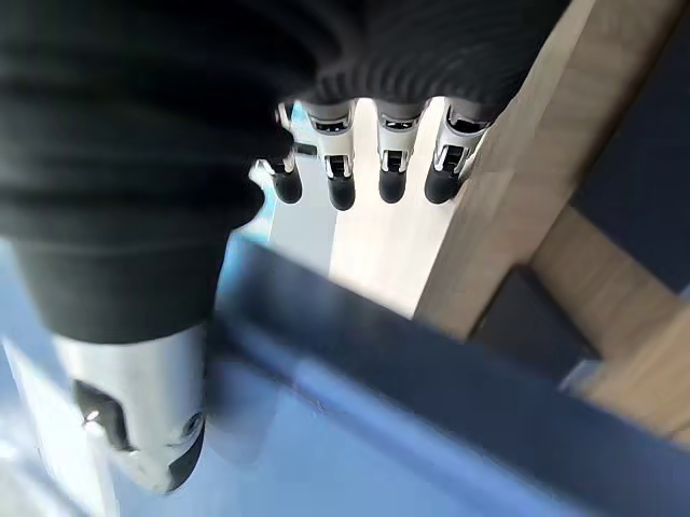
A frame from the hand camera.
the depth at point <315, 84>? ~2.8 inches.
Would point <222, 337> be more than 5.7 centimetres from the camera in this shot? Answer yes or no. Yes.
